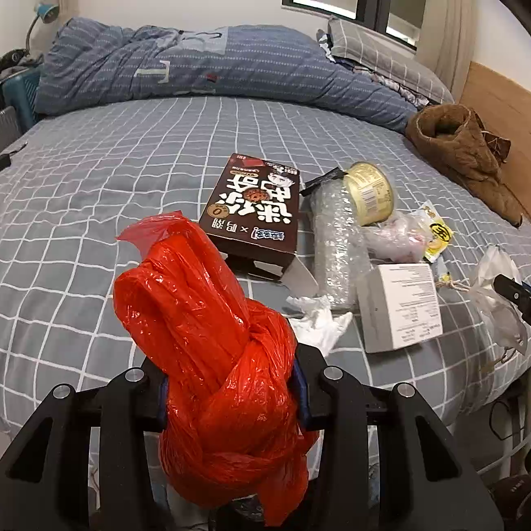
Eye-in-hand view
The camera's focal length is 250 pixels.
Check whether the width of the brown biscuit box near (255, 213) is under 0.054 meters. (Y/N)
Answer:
N
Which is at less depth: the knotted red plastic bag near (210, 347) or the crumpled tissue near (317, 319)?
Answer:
The knotted red plastic bag
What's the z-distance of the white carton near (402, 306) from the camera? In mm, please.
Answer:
Approximately 168 millimeters
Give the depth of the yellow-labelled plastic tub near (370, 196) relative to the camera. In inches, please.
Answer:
Approximately 9.8 inches
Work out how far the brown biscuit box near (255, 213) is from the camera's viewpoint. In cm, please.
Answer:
Approximately 23.7 centimeters
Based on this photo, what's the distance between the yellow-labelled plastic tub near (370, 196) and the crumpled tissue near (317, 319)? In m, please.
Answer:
Approximately 0.168 meters
